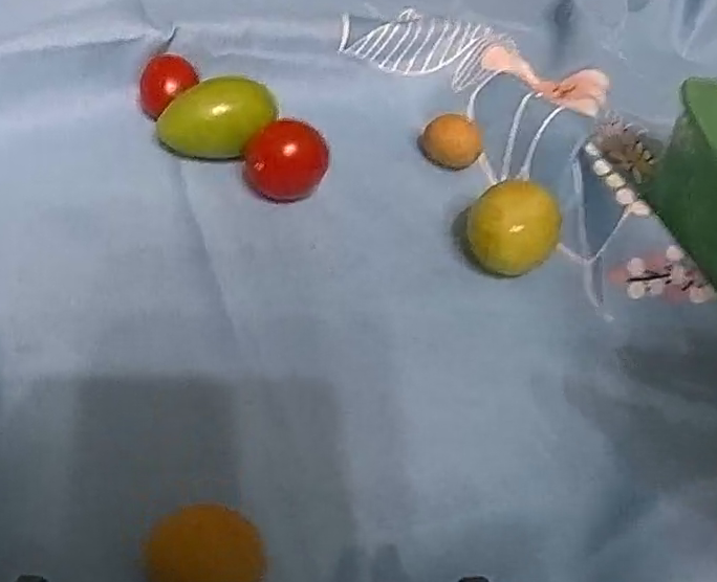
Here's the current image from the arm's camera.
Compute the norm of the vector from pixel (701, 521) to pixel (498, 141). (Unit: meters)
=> 0.193 m.
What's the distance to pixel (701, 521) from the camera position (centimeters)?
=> 16.6 cm.
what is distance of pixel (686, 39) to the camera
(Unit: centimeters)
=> 65.4 cm.
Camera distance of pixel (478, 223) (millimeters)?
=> 236 mm.
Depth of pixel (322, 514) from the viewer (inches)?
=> 6.3 in.
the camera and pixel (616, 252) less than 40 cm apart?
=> Yes.
